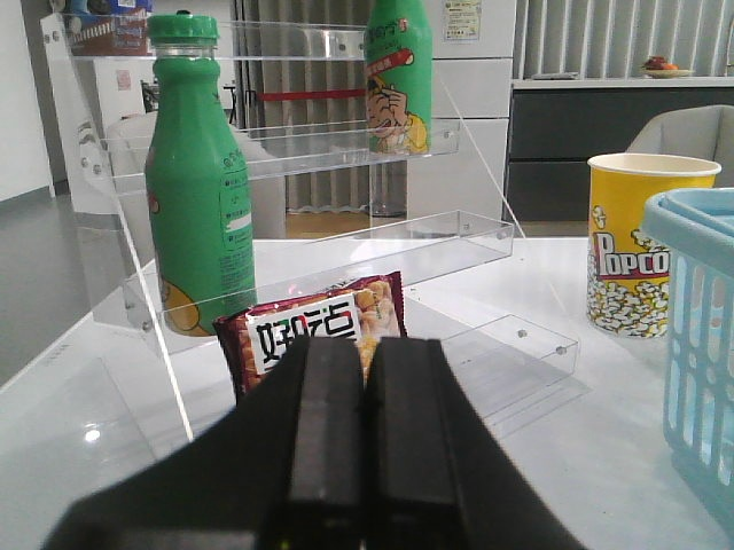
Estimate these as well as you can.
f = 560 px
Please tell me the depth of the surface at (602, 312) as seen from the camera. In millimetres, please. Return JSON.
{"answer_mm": 606}
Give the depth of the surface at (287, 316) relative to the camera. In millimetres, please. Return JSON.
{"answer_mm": 363}
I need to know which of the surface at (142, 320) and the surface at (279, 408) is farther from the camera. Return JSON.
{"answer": "surface at (142, 320)"}
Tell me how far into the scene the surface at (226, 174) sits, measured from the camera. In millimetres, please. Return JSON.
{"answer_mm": 360}
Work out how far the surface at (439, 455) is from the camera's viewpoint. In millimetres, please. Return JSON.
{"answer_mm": 78}
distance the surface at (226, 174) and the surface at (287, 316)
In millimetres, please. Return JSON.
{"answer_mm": 99}
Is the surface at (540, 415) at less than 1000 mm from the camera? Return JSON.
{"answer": true}
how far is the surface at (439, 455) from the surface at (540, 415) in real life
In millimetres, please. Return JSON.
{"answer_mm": 426}
